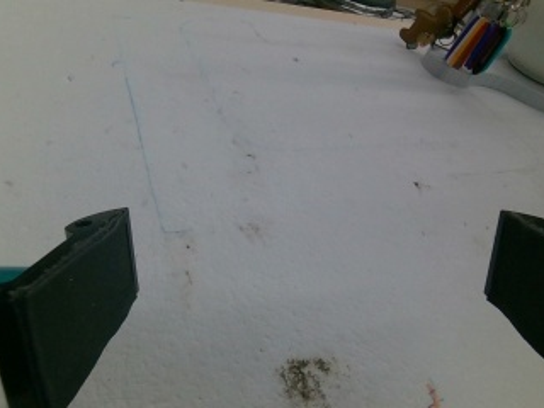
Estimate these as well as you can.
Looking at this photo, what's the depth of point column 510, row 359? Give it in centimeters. 17.9
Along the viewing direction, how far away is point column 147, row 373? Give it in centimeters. 13.4
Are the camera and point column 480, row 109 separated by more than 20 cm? Yes.
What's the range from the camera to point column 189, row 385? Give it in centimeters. 13.5
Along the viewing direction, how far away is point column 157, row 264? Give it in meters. 0.163
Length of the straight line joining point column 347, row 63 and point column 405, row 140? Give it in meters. 0.110
